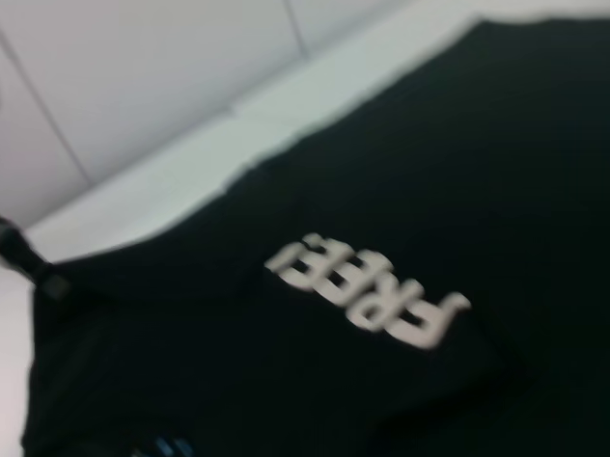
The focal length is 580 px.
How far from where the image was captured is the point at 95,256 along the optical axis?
23.78 inches

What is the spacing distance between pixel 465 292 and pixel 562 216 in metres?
0.09

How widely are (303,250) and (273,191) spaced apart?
0.413 ft

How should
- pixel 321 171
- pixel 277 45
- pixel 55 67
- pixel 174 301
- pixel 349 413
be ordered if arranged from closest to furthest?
1. pixel 349 413
2. pixel 174 301
3. pixel 321 171
4. pixel 55 67
5. pixel 277 45

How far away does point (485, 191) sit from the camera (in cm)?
45.9

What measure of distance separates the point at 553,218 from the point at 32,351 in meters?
0.43

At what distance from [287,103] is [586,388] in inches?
24.28

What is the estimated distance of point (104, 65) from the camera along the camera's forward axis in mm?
828

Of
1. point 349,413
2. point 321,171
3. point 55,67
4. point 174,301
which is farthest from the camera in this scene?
point 55,67

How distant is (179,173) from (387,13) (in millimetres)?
534

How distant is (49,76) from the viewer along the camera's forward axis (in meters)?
0.80

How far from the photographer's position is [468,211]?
17.50 inches

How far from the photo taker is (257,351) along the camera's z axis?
39.3 centimetres

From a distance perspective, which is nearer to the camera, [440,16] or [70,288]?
[70,288]

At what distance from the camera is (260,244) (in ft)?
1.68

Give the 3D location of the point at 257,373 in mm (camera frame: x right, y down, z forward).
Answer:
(-30, 93, 374)

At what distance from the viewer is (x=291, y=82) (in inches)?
35.47

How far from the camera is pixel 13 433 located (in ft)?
1.40

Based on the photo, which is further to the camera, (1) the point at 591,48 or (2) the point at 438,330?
(1) the point at 591,48

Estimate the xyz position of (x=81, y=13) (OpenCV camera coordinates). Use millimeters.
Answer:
(-298, -288, 792)

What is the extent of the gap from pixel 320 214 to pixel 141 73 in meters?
0.47

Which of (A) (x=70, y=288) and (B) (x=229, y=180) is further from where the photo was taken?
(B) (x=229, y=180)

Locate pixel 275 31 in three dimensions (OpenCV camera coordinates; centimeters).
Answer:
(-4.8, -32.0, 95.3)
